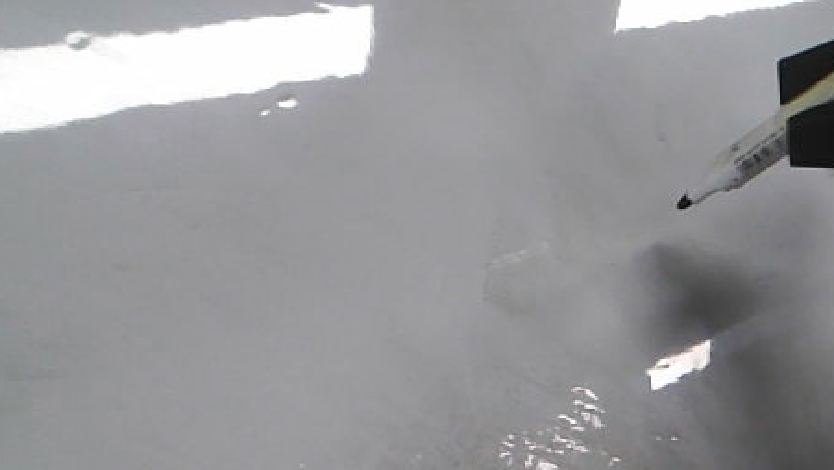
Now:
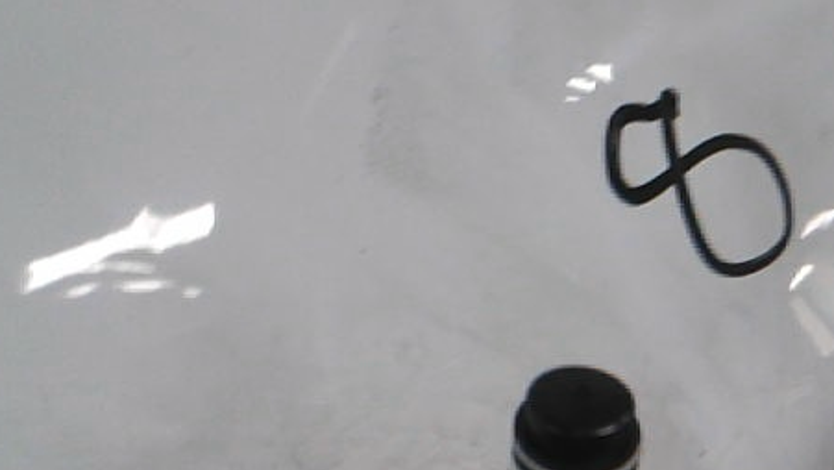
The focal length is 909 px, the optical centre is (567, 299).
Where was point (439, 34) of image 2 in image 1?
[513, 237]
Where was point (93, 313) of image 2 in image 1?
[368, 362]
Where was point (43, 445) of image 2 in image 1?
[350, 418]
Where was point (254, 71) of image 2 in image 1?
[429, 258]
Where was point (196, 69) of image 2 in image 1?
[406, 258]
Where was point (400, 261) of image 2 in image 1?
[502, 346]
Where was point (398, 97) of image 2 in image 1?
[495, 267]
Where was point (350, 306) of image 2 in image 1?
[479, 367]
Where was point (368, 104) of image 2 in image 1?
[481, 271]
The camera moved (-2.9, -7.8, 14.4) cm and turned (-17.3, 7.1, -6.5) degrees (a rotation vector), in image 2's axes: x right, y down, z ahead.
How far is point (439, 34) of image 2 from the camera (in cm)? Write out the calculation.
Match in image 1: (513, 237)
Lens distortion: small
With the camera's turn undone = (513, 237) rotated by (17.3, -7.1, 6.5) degrees = (414, -70)
Parallax in y = -70 - 34 = -104 px
Pixels from centre = -70 - 299 = -369 px
Depth = (focal length × move down - pixels from centre × move ahead) / parallax = (909 × (-7.8) - (-369) × 14.4) / (-104) = (-7090.2 - (-5313.6)) / (-104) = -1776.6 / (-104) = 17.1 cm
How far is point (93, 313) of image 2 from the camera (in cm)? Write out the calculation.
Match in image 1: (368, 362)
Lens distortion: small
With the camera's turn undone = (368, 362) rotated by (17.3, -7.1, 6.5) degrees = (247, 49)
Parallax in y = 49 - 313 = -264 px
Pixels from centre = 49 - 299 = -250 px
Depth = (focal length × move down - pixels from centre × move ahead) / parallax = (909 × (-7.8) - (-250) × 14.4) / (-264) = (-7090.2 - (-3600)) / (-264) = -3490.2 / (-264) = 13.2 cm
